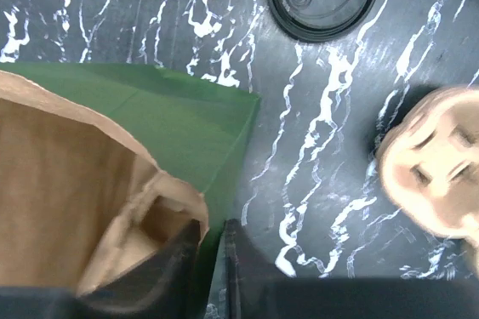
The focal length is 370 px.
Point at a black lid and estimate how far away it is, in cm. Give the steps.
Location: (320, 3)
Edge pixels: (270, 8), (370, 8)
Size in the image = 370 - 270 = 100 px
Real size ≈ 7.8 cm
Depth = focal length · real size / size in the image = 370 · 7.8 / 100 = 28.9 cm
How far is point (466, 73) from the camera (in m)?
0.319
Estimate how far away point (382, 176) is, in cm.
29.7
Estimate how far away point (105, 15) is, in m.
0.347
